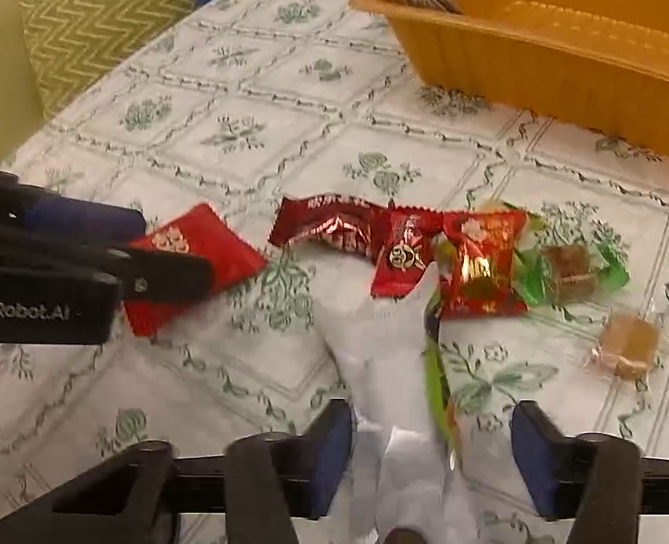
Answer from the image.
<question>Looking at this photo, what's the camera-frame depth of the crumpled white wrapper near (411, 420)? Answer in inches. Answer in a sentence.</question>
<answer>From the look of it, the crumpled white wrapper near (411, 420) is 5 inches from the camera.</answer>
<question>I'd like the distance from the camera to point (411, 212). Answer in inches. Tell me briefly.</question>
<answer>The distance between the lens and point (411, 212) is 9 inches.</answer>
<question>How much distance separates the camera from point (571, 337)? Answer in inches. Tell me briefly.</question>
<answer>From the lens, point (571, 337) is about 7 inches away.</answer>
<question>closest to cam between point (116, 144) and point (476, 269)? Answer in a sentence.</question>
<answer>Between point (476, 269) and point (116, 144), the nearer to the camera turns out to be point (476, 269).</answer>
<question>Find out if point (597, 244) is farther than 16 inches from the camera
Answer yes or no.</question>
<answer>no</answer>
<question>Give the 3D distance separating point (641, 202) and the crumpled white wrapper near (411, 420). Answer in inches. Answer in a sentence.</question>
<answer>The vector from point (641, 202) to the crumpled white wrapper near (411, 420) has a length of 7 inches.</answer>
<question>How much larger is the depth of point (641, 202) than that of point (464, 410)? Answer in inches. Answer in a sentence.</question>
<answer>Point (641, 202) is farther from the camera than point (464, 410) by 2 inches.</answer>
